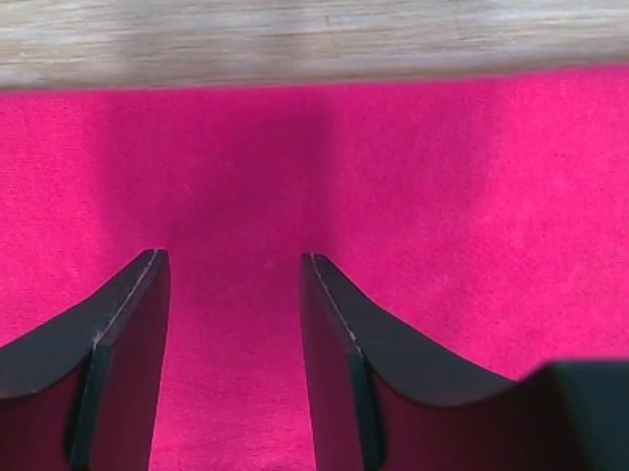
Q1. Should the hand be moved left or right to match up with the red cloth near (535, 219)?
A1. Right.

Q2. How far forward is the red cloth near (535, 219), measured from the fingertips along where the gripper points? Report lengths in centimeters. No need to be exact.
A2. 1 cm.

